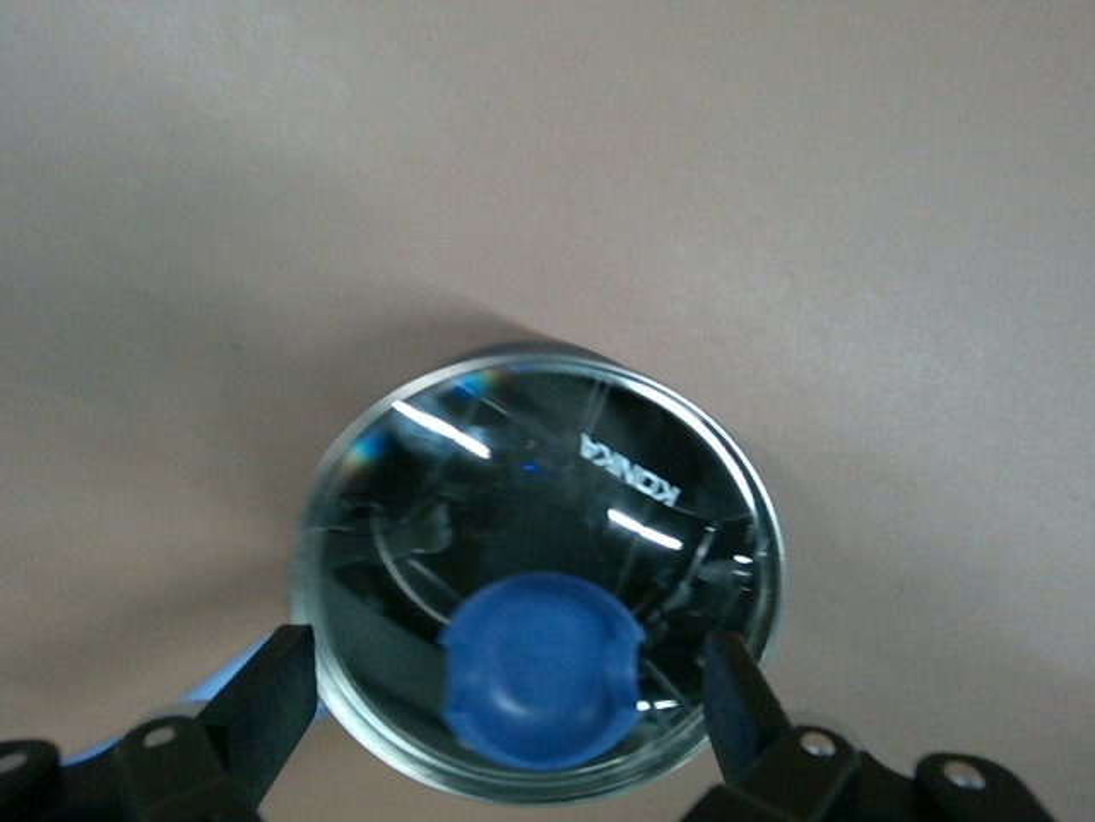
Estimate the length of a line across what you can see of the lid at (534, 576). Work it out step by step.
Actual span ≈ 16.4 cm
Endpoints: (308, 501), (764, 654)
Apparent span = sqrt((764 - 308)^2 + (654 - 501)^2) = 481 px
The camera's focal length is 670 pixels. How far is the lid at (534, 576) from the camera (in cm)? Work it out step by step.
Distance from the camera = focal length * actual span / apparent span = 670 * 16.4 / 481 = 22.8 cm
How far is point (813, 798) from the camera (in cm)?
9.1
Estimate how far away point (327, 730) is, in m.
0.335
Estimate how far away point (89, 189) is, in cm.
27.4
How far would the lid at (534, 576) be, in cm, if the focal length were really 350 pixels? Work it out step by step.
Distance from the camera = focal length * actual span / apparent span = 350 * 16.4 / 481 = 11.9 cm
